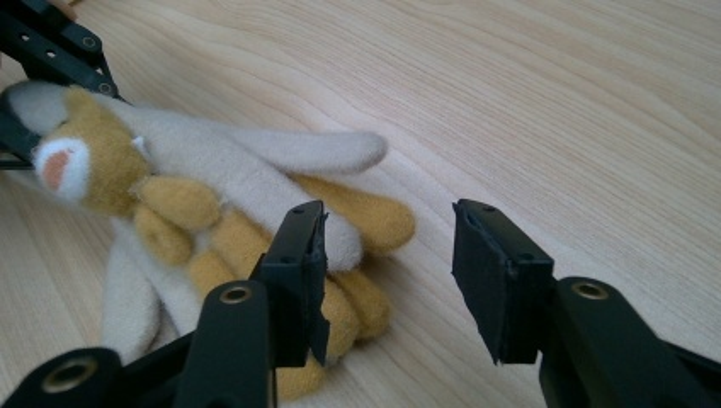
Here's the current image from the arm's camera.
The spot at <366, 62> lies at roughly 22.2cm from the camera.
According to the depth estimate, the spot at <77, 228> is 19.4cm from the camera.
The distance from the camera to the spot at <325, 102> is 21.1cm.
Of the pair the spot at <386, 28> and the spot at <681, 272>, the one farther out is the spot at <386, 28>.
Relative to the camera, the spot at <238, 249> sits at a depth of 14.9cm.
